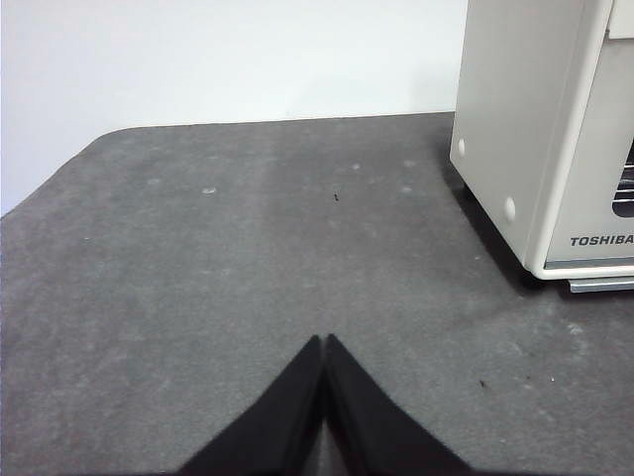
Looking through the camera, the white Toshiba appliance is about 10.8 in away.
